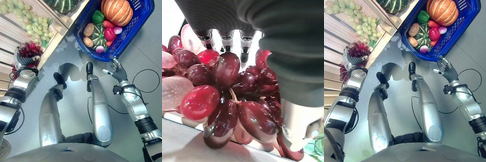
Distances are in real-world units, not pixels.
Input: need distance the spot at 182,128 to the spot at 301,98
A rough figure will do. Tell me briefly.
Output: 4 in
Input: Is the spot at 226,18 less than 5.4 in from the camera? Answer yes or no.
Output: yes
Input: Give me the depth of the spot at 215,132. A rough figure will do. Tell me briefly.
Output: It's about 3 in away.
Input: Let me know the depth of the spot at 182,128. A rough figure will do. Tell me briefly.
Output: Its depth is about 3 in.
